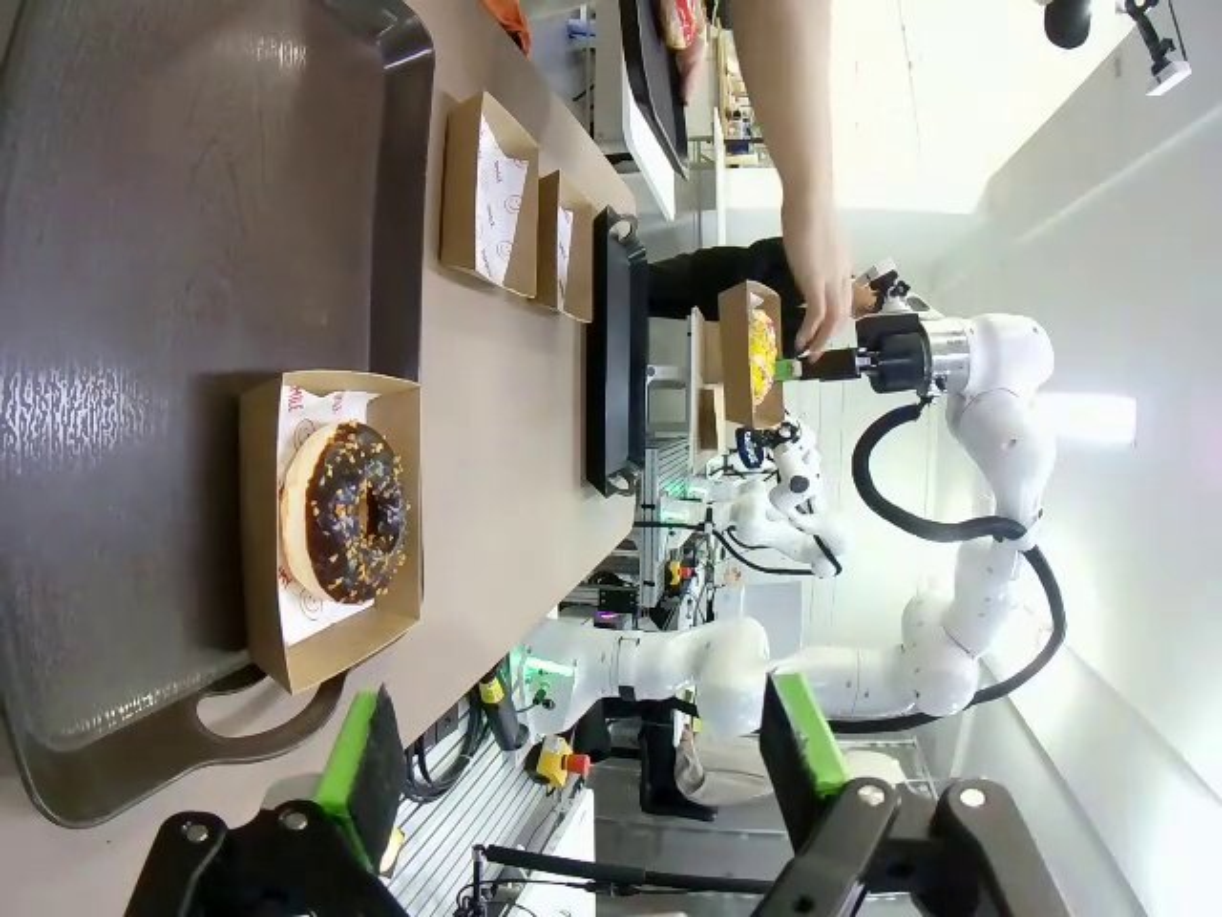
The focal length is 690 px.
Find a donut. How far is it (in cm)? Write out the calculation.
Location: (340, 497)
Edge pixels: (343, 423), (343, 602)
Apparent size = 602 - 423 = 179 px
Real size ≈ 8.9 cm
Distance from the camera = focal length * real size / apparent size = 690 * 8.9 / 179 = 34.3 cm
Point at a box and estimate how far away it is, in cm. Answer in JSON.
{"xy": [340, 654], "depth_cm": 32.8}
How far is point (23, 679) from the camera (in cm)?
17.1
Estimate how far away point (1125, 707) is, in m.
2.186
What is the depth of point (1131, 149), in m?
2.111
